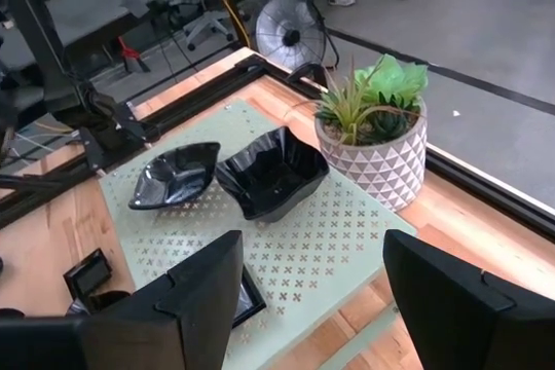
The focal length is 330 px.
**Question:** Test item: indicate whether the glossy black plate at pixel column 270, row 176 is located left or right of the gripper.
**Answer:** Left

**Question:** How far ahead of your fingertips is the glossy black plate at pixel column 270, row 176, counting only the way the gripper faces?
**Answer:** 21.5 centimeters

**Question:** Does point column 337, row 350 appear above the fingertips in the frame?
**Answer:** No

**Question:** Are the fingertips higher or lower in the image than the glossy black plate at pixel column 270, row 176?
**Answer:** Lower

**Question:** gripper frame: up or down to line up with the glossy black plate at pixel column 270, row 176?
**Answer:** Down

